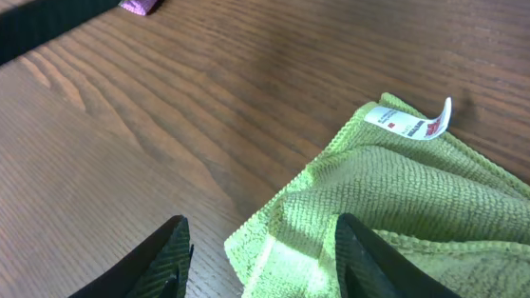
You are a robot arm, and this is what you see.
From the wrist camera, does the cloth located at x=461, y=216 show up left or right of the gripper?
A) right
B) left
A
